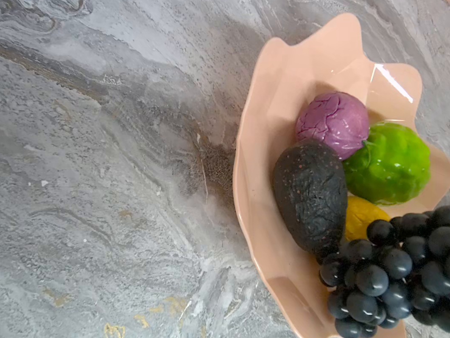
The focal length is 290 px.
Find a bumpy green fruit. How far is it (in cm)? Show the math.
Location: (387, 170)
Endpoints: (363, 146), (420, 191)
Span in the image = √((420 − 363)² + (191 − 146)²) = 73 px
Physical span ≈ 6.2 cm
Depth = focal length × physical span / span in the image = 290 × 6.2 / 73 = 24.6 cm
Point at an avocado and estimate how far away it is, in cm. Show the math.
Location: (307, 175)
Endpoints: (302, 140), (322, 258)
Span in the image = √((322 − 302)² + (258 − 140)²) = 120 px
Physical span ≈ 8.7 cm
Depth = focal length × physical span / span in the image = 290 × 8.7 / 120 = 21.0 cm
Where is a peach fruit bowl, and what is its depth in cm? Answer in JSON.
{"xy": [322, 65], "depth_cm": 25.0}
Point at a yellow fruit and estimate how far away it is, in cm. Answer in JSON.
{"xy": [364, 212], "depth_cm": 24.3}
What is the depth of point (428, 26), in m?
0.437
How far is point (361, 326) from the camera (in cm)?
20.6
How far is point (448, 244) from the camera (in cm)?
18.0
